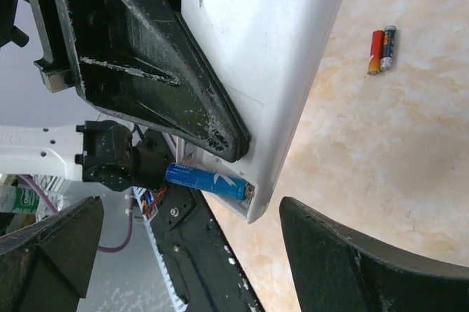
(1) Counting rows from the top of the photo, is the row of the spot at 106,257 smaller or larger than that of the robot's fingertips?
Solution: larger
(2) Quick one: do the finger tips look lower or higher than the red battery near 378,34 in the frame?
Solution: lower
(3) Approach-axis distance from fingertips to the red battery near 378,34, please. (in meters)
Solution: 0.204 meters
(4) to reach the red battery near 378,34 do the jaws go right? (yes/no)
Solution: yes
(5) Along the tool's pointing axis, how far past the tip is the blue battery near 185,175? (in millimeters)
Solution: 11 millimeters
